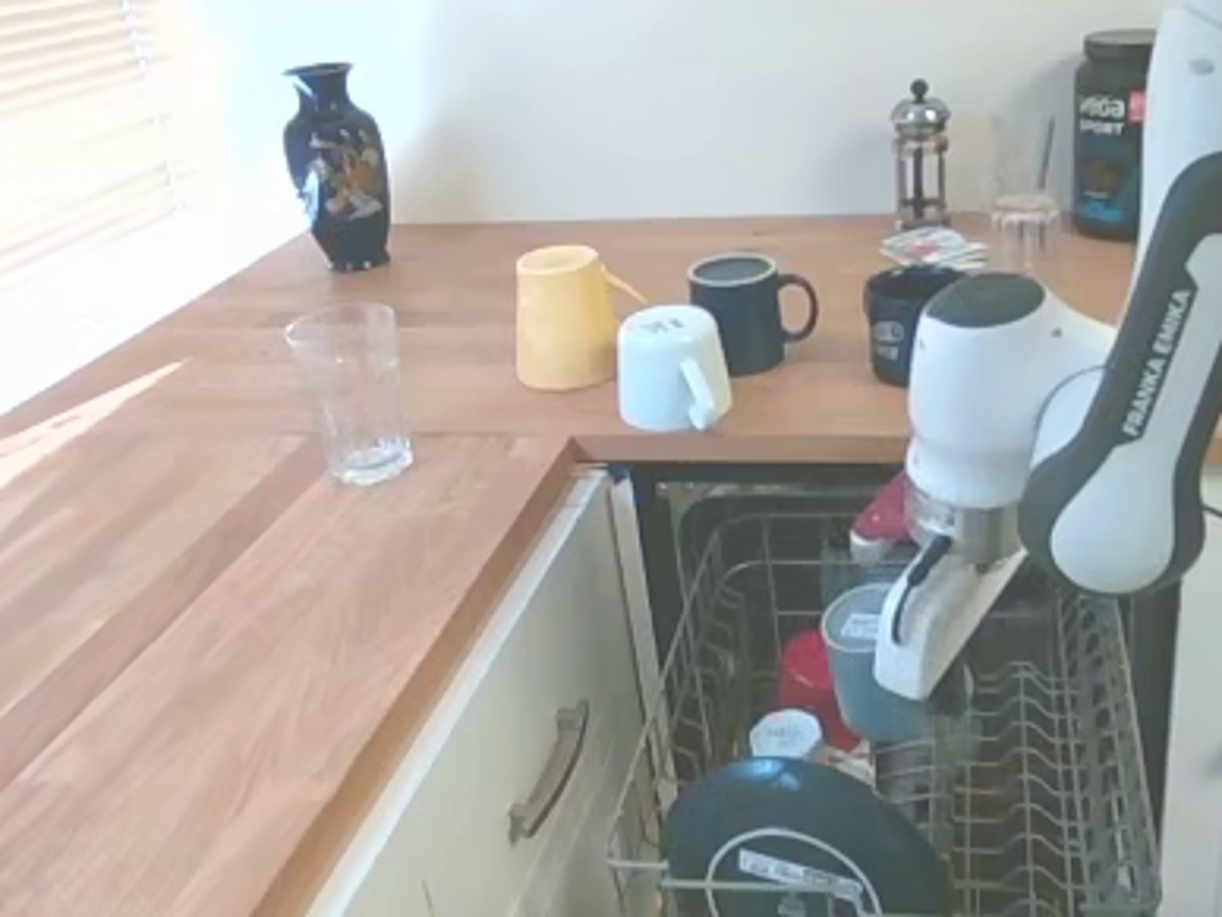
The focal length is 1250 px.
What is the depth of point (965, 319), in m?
0.73
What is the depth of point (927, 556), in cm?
78.8
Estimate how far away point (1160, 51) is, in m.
0.62
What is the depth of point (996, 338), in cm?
72.2
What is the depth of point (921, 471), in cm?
79.4
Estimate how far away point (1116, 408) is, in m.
0.63
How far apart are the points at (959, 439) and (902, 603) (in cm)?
10.7
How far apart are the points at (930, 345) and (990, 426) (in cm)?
6.0
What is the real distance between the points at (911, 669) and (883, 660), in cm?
2.0
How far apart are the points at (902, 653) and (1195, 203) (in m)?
0.35
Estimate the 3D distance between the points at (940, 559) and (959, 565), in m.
0.02
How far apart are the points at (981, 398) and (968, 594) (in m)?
0.16
